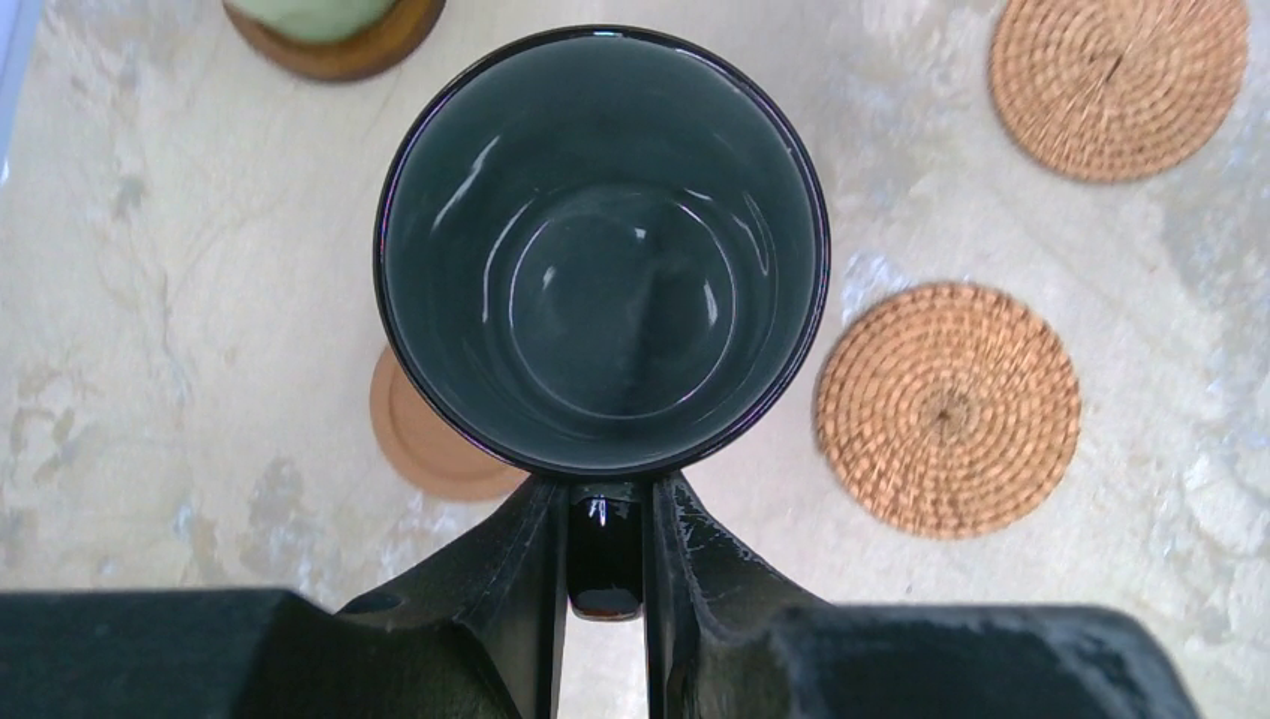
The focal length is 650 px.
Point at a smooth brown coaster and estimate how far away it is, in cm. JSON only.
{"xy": [442, 465], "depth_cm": 29.2}
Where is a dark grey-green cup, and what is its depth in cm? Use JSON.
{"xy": [601, 231], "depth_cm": 15.5}
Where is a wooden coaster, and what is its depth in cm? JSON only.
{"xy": [950, 393], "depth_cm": 27.0}
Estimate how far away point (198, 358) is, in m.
0.308
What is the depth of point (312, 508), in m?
0.304
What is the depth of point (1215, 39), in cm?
25.7
